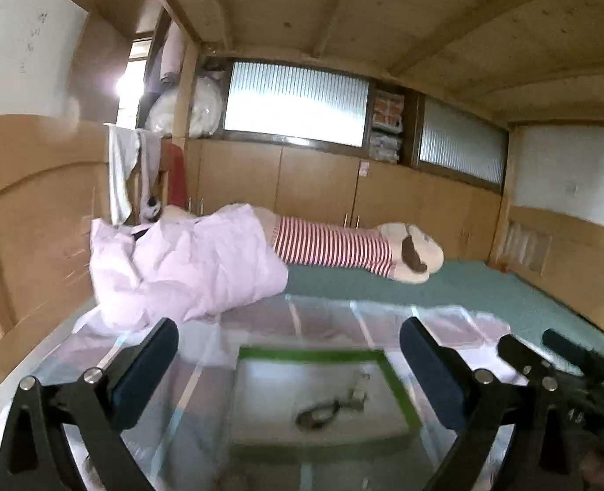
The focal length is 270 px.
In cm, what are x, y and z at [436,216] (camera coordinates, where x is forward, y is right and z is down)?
(139.8, 76.1, -15.9)

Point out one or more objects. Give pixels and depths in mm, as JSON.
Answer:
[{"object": "black watch", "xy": [318, 413], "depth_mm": 400}, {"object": "white watch", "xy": [358, 391], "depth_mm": 409}]

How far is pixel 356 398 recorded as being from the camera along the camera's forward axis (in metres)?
0.427

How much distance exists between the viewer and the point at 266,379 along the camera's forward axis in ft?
1.513

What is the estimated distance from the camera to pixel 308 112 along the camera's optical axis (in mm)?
1256

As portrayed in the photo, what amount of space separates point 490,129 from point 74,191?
2.051 metres

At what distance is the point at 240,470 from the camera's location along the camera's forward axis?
0.887ft

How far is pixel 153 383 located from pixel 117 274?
570 millimetres

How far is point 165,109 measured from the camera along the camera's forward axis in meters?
1.052

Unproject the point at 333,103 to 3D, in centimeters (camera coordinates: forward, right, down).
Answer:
(125.3, 16.6, -72.3)

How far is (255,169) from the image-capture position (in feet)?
4.038

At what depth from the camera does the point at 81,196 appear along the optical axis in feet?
1.546

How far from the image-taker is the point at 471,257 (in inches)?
59.25

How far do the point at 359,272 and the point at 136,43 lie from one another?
309.1 cm

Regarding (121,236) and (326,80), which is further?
(326,80)

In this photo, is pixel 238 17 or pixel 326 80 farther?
pixel 326 80

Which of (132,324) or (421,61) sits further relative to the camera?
(421,61)

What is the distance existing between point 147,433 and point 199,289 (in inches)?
14.62
